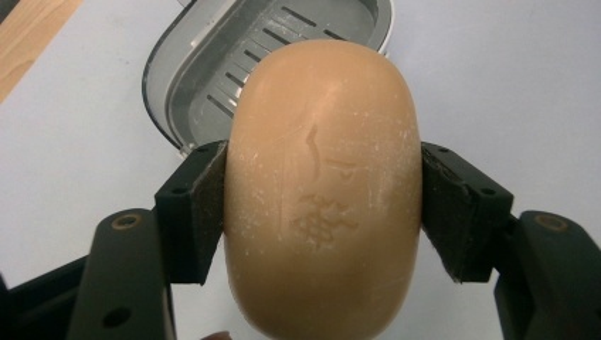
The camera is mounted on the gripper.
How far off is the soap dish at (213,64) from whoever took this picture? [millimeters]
It's about 165 millimeters away.
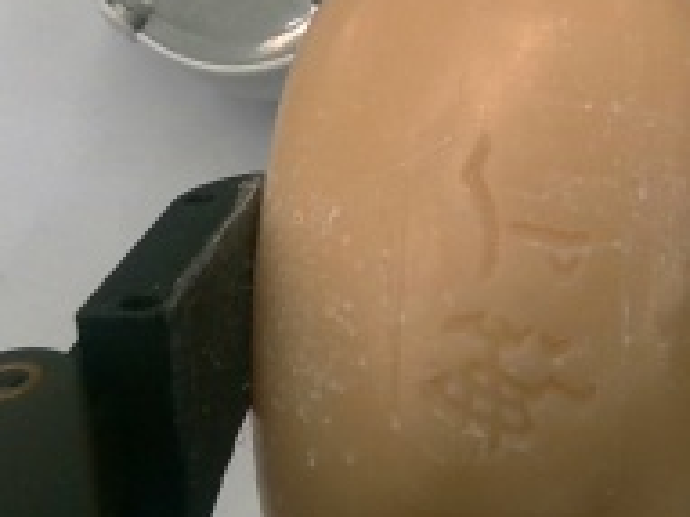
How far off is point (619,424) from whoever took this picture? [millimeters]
It's about 78 millimeters away.
